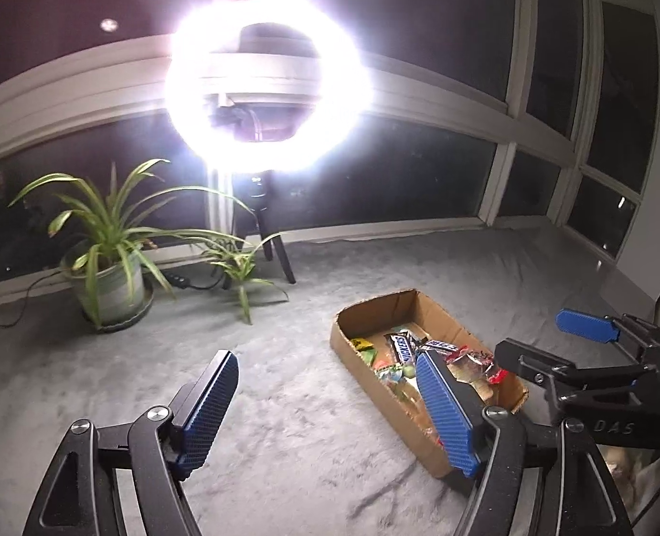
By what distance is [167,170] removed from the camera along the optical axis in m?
0.49

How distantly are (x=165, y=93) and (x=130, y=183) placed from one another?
177 millimetres

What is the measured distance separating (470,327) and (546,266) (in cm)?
54.2

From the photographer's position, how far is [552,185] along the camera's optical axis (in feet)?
3.70

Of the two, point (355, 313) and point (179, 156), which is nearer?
point (355, 313)

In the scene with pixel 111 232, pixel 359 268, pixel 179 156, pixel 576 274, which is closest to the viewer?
pixel 111 232

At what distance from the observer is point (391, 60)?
0.54m

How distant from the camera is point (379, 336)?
449 mm

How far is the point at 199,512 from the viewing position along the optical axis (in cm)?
19.8

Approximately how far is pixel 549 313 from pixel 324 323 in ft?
1.78

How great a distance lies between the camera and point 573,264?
82.9cm

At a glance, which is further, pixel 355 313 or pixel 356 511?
pixel 355 313

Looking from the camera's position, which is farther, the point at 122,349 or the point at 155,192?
the point at 155,192

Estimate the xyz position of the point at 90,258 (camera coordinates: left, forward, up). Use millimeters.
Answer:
(311, 288, 14)

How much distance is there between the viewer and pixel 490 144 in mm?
818

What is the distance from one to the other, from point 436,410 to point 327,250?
593 millimetres

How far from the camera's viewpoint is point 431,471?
0.26 m

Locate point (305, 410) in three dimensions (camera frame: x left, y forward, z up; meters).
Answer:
(0.030, 0.333, -0.176)

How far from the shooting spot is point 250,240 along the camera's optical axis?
65.6cm

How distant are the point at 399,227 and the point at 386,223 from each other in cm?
4.1

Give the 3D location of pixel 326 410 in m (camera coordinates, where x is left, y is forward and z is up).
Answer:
(0.004, 0.336, -0.178)

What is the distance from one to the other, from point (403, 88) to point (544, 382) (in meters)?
0.63

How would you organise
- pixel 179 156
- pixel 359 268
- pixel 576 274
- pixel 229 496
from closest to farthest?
pixel 229 496
pixel 179 156
pixel 359 268
pixel 576 274
